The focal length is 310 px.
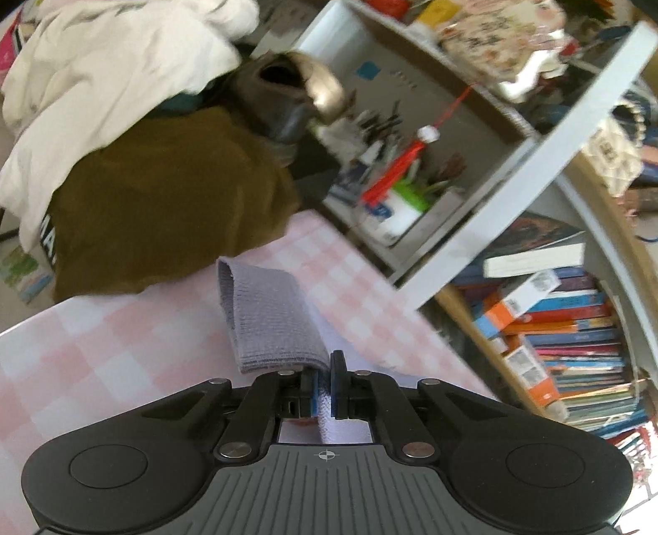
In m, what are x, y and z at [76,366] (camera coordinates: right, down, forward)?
(-0.139, 0.052, 0.124)

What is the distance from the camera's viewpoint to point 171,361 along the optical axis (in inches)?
6.64

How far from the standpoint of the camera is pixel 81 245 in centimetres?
15.7

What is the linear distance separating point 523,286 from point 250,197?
1.233 ft

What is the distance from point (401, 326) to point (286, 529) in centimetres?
34.7

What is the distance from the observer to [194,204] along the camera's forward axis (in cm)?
20.7

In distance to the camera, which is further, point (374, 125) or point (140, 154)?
point (374, 125)

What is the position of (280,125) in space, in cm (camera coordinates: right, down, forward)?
(-4.9, -14.6, 29.6)

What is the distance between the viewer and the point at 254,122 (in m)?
0.293

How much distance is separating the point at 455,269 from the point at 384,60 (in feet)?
1.698

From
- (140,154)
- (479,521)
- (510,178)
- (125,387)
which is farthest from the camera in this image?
(510,178)

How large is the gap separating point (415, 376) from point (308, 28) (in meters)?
0.549

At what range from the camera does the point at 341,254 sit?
15.71 inches

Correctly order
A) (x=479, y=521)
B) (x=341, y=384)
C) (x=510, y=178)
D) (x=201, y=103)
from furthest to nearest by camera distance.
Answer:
1. (x=510, y=178)
2. (x=201, y=103)
3. (x=341, y=384)
4. (x=479, y=521)

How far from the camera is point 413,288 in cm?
42.2

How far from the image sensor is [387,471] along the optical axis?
2.00 inches

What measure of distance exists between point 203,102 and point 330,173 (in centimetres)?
20.0

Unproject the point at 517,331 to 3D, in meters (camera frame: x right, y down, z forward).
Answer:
(0.310, 0.101, 0.440)

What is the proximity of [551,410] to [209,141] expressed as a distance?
642 mm

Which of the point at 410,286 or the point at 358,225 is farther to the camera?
the point at 358,225

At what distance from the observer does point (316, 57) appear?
0.491 metres

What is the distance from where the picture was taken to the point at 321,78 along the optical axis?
0.386 meters

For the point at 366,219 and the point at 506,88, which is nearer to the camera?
the point at 506,88
